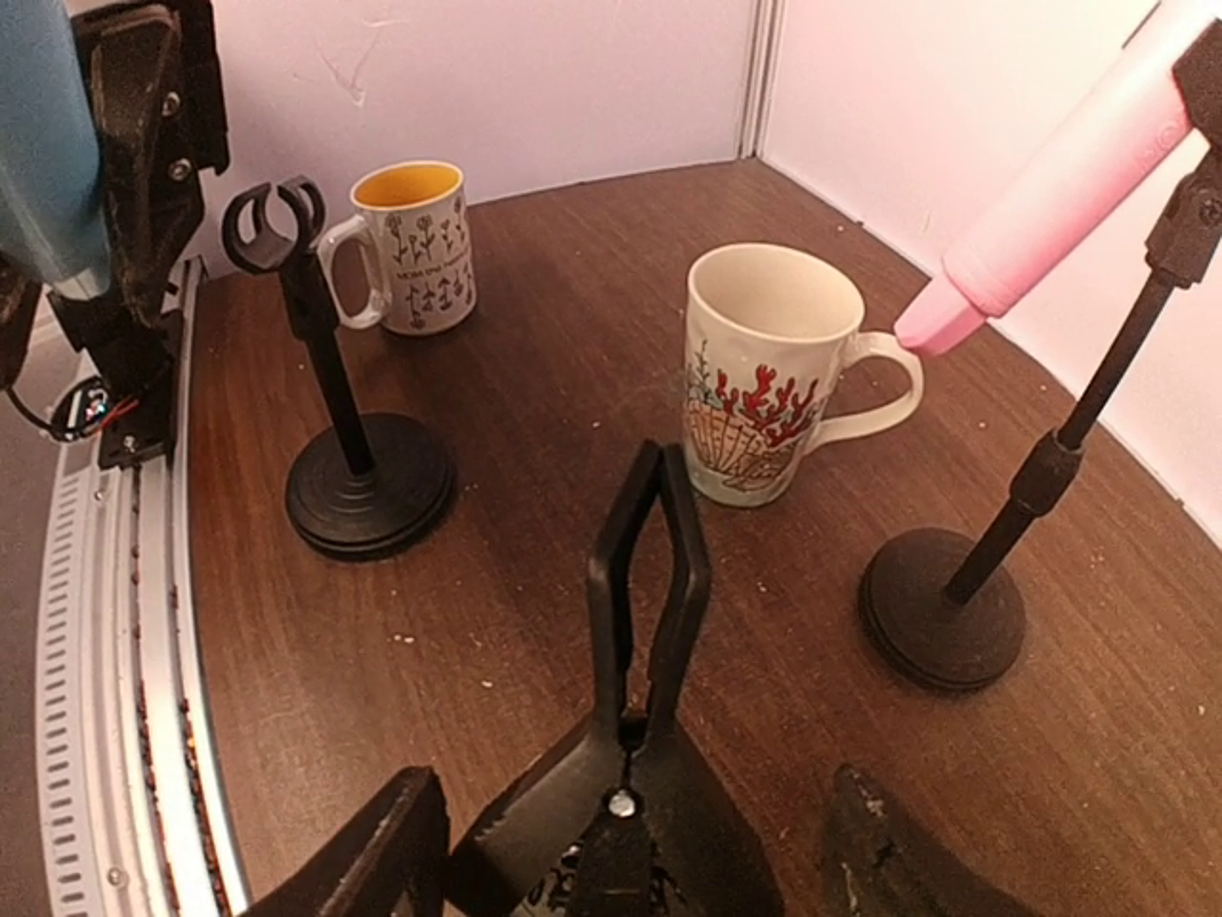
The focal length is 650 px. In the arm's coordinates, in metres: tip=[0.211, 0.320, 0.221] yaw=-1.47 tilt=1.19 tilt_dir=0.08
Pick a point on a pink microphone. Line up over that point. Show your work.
Pink microphone: at (1131, 123)
Spot straight below the gripper: (632, 801)
Gap right in the image ~ 0.150 m
Gap up in the image ~ 0.139 m
Image right, in the arm's axes = (cos(yaw), sin(yaw)) = (cos(-1.47), sin(-1.47)) = (0.101, -0.995)
Image up, in the arm's axes = (-sin(yaw), cos(yaw)) = (0.995, 0.101)
Move = gap right * image right + gap up * image up = 0.150 * (0.101, -0.995) + 0.139 * (0.995, 0.101) = (0.153, -0.135) m
Goal = tip + move = (0.211, 0.320) + (0.153, -0.135) = (0.364, 0.185) m
Distance to move = sqrt(0.153**2 + (-0.135)**2) = 0.204 m
Lined up already (within 0.02 m)? 0.204 >= 0.02, so no
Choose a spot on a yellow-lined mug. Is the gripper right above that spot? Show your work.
Yellow-lined mug: at (409, 228)
Spot straight below the gripper: (632, 801)
Gap right in the image ~ -0.146 m
Gap up in the image ~ 0.387 m
Image right, in the arm's axes = (cos(yaw), sin(yaw)) = (cos(-1.47), sin(-1.47)) = (0.101, -0.995)
Image up, in the arm's axes = (-sin(yaw), cos(yaw)) = (0.995, 0.101)
Move = gap right * image right + gap up * image up = -0.146 * (0.101, -0.995) + 0.387 * (0.995, 0.101) = (0.370, 0.184) m
Goal = tip + move = (0.211, 0.320) + (0.370, 0.184) = (0.581, 0.504) m
Distance to move = sqrt(0.370**2 + 0.184**2) = 0.413 m
Lined up (within 0.02 m)? 0.413 >= 0.02, so no
